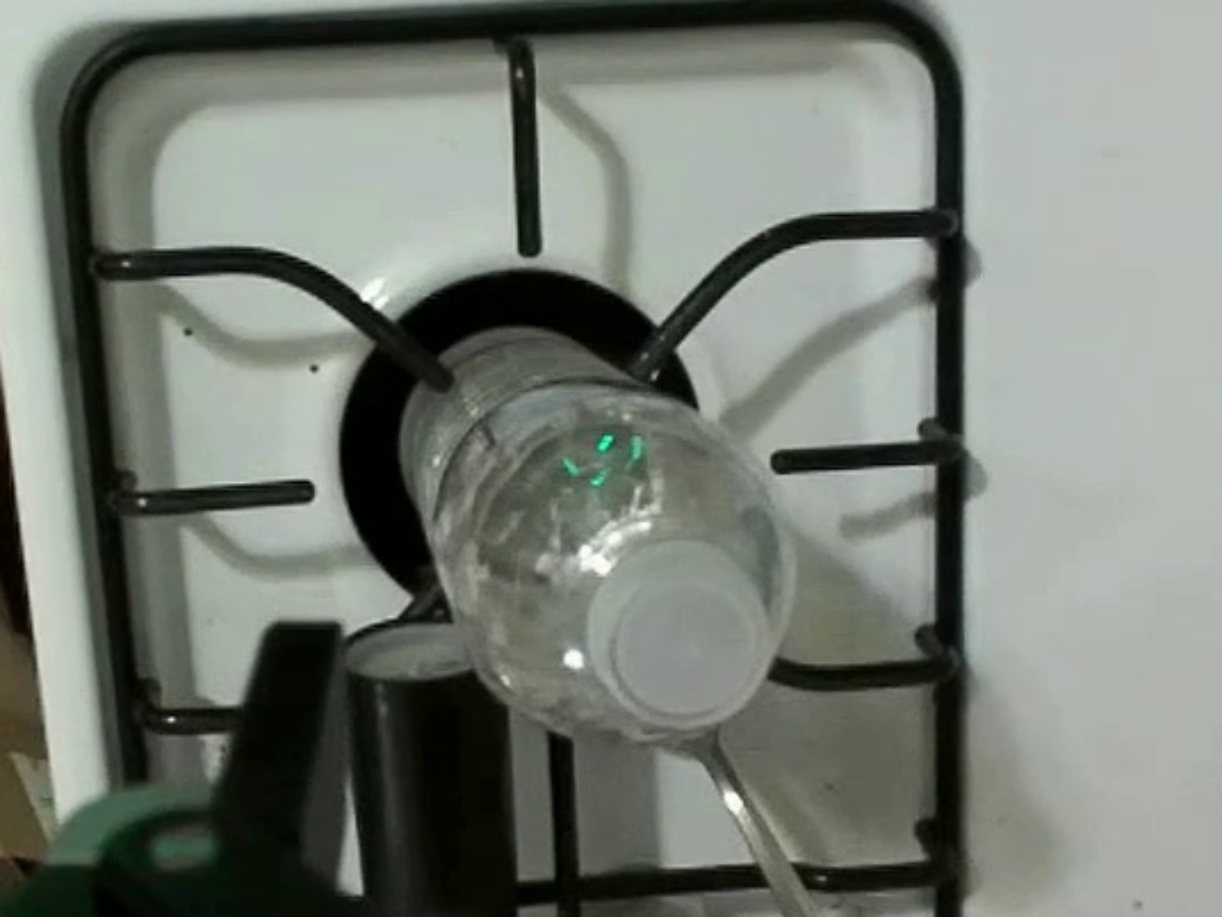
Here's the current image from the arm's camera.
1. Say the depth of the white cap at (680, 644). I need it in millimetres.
262 mm.
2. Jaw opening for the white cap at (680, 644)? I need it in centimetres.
3 cm.
